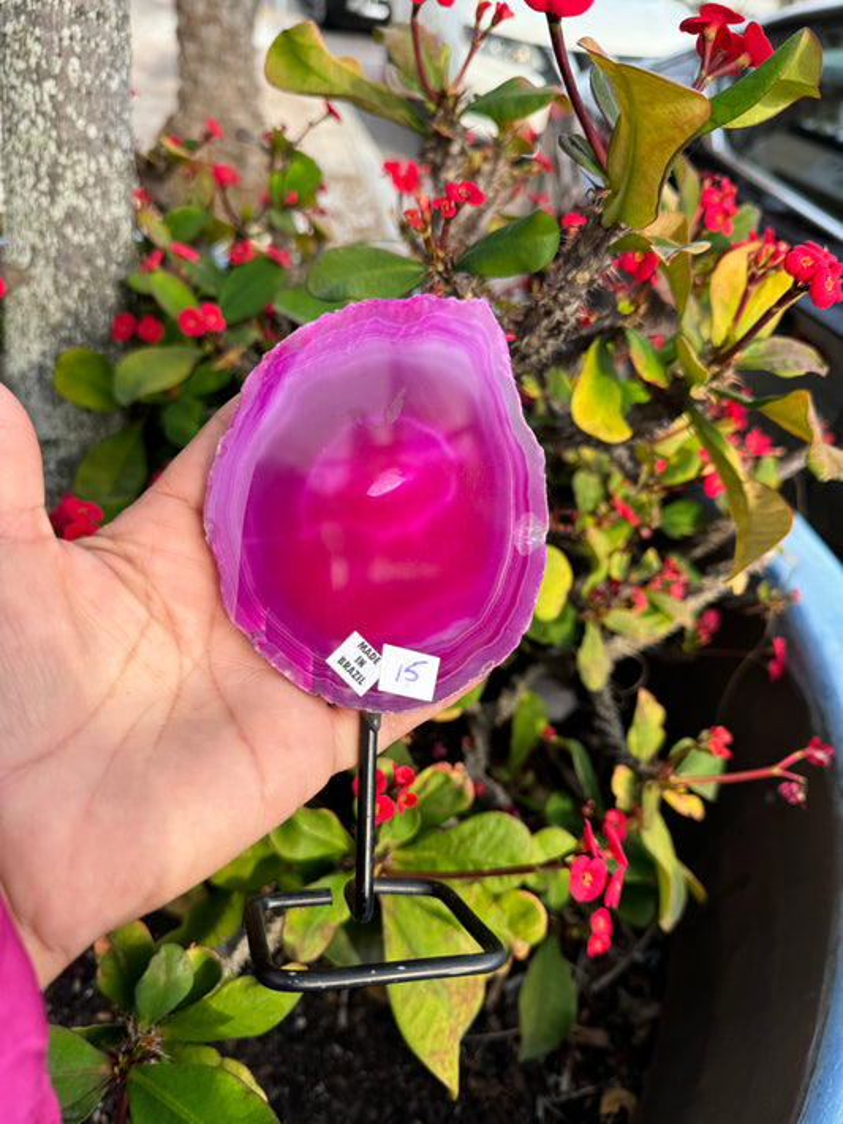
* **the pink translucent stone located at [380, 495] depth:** 0.298 m
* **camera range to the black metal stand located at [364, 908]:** 0.290 m
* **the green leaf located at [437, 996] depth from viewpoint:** 0.314 m
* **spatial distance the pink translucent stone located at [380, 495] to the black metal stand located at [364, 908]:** 0.114 m
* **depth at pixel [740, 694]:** 0.401 m
